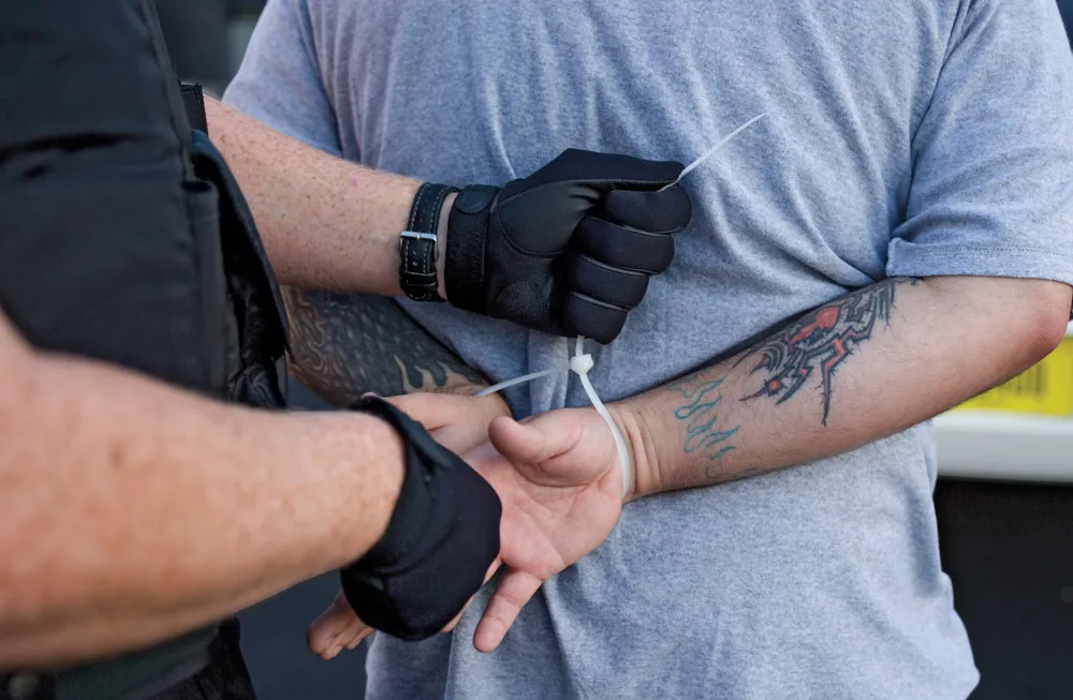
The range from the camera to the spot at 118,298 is sixty-six centimetres.
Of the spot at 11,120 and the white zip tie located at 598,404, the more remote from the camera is the white zip tie located at 598,404.
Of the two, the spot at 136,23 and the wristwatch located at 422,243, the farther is the wristwatch located at 422,243.
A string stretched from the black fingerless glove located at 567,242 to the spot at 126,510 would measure thirty-six centimetres.
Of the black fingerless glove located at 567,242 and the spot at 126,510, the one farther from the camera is the black fingerless glove located at 567,242.
